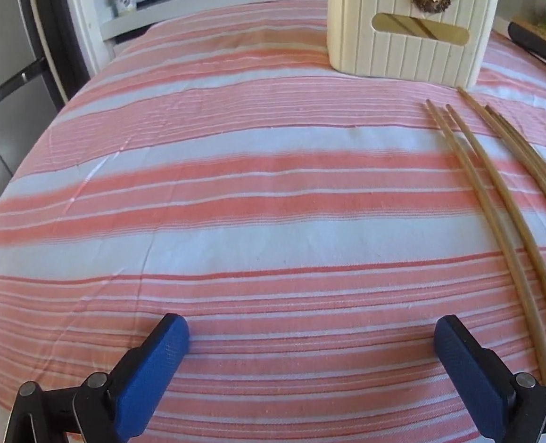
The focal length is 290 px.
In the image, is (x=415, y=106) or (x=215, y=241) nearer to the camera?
(x=215, y=241)

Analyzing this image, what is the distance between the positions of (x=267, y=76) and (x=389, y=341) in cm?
23.8

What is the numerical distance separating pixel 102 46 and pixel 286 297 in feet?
2.65

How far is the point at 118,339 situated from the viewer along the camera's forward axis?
109mm

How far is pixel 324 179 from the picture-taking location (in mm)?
156

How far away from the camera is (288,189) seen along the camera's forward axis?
0.504 feet

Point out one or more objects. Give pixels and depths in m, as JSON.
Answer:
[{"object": "cream ribbed utensil box", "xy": [412, 18], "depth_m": 0.187}]

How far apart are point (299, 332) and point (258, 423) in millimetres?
39

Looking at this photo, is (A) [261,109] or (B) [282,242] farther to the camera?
(A) [261,109]

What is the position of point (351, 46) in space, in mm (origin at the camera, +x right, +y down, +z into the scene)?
(66, -161, 224)

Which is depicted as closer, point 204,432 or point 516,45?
point 204,432

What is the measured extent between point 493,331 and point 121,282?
0.17 meters

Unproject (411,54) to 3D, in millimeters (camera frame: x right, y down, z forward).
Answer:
(121, -157, 215)

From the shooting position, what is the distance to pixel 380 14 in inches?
7.56

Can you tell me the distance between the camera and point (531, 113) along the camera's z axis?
205mm

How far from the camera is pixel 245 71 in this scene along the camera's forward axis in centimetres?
25.9

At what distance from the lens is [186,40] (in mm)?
375

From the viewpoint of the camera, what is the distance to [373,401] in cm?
8.5
